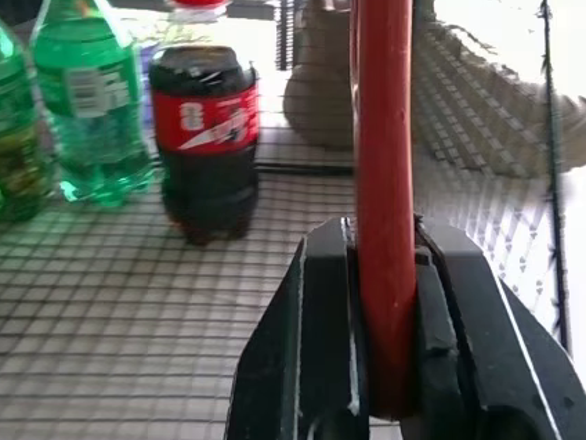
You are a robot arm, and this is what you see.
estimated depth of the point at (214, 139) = 28.9 cm
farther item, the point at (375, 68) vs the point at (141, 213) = the point at (141, 213)
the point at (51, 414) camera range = 23.5 cm
